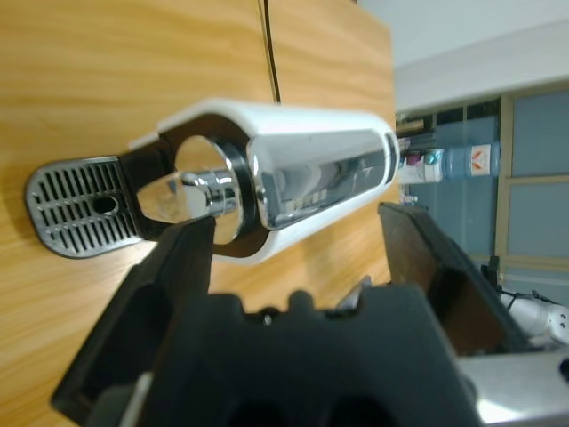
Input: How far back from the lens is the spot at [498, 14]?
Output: 140.1 centimetres
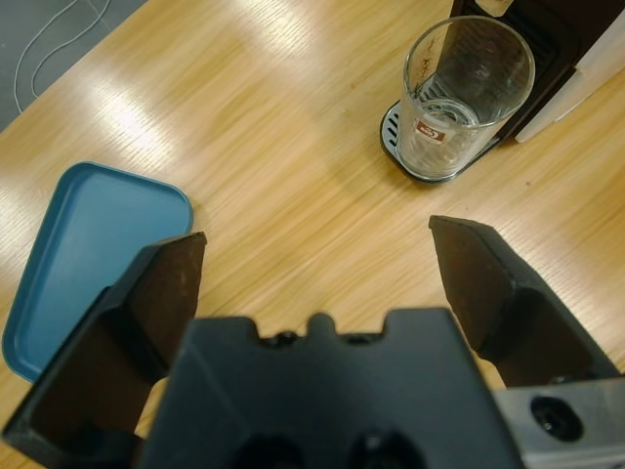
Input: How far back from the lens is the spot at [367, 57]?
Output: 29.4 centimetres
